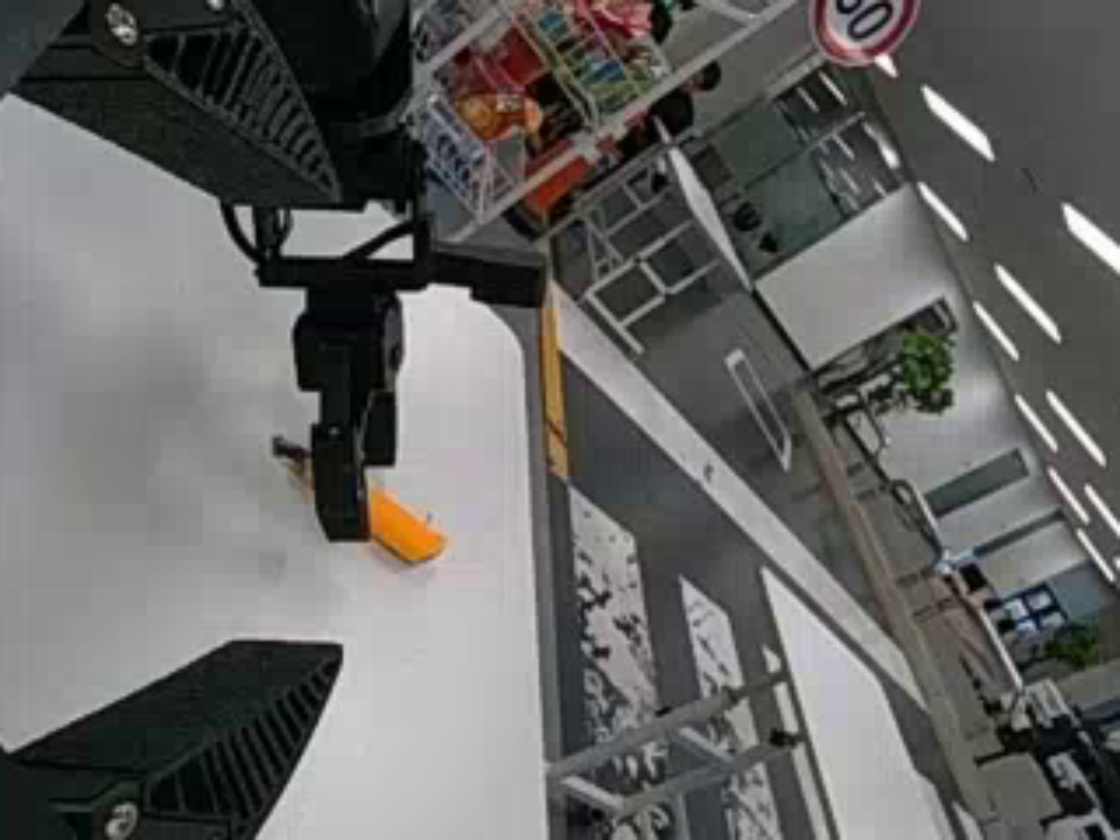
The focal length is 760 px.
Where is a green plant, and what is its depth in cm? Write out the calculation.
Pixel: (915, 390)
Opposite edges: (911, 406), (916, 329)
Size in the image = sqrt((916 - 911)^2 + (406 - 329)^2) = 77 px
Real size: about 78.3 cm
Distance = focal length * real size / size in the image = 760 * 78.3 / 77 = 772.8 cm
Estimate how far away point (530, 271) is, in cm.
47.9
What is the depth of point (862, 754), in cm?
133.3
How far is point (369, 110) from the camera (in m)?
0.423
